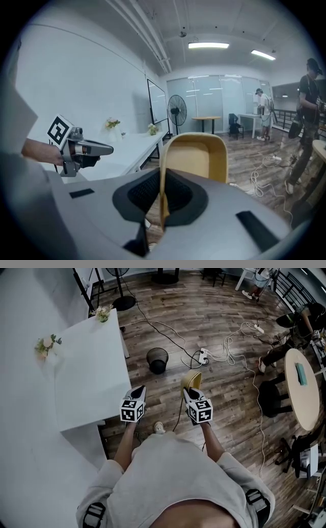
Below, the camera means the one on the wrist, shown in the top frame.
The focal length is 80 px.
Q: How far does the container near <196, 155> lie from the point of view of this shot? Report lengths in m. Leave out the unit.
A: 0.14
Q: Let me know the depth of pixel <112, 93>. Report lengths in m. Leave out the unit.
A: 0.89
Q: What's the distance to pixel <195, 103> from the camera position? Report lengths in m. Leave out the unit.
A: 2.90
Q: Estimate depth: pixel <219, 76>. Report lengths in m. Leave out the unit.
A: 2.36
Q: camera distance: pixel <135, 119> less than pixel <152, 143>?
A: No.
